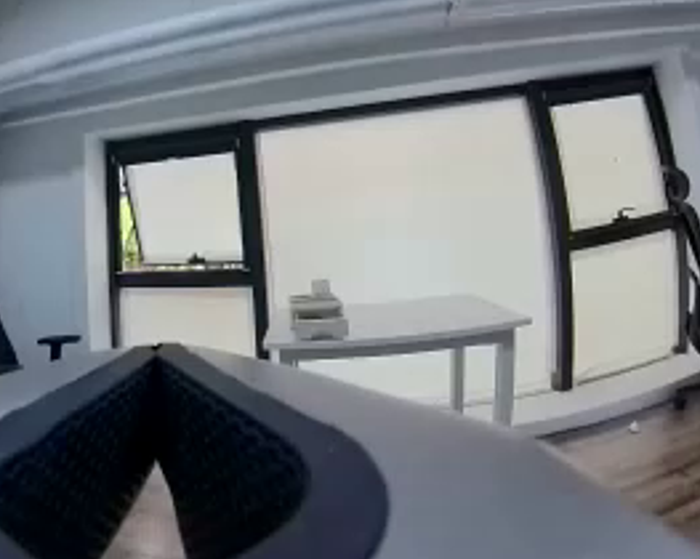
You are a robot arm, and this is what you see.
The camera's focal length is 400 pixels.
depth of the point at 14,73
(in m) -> 1.21
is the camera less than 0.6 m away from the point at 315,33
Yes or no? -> No.
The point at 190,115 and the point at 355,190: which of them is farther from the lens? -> point at 355,190
